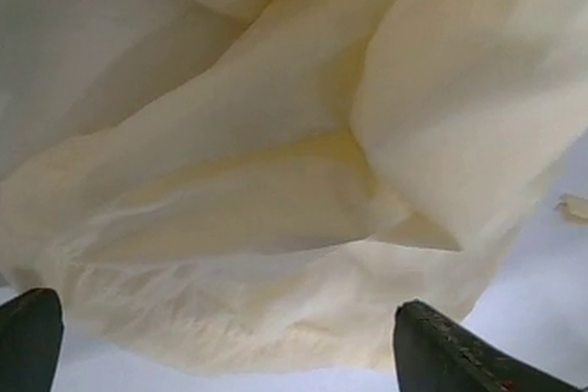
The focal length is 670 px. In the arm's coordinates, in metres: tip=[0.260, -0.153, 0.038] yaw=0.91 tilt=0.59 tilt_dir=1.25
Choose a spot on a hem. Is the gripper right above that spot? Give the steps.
Hem: pixel (251, 297)
Where the gripper would land: (163, 236)
Error right in the image ≈ 0.024 m
Error up in the image ≈ -0.033 m
Image right, in the arm's axes = (cos(yaw), sin(yaw)) = (cos(0.91), sin(0.91)) = (0.614, 0.790)
Image up, in the arm's axes = (-sin(yaw), cos(yaw)) = (-0.790, 0.614)
Move = error right * image right + error up * image up = 0.024 * (0.614, 0.790) + (-0.033) * (-0.790, 0.614) = (0.041, -0.001) m
New position = tip + move = (0.260, -0.153) + (0.041, -0.001) = (0.301, -0.154) m
Distance to move = sqrt(0.041^2 + (-0.001)^2) = 0.041 m
Lined up (within 0.02 m)? 0.041 >= 0.02, so no
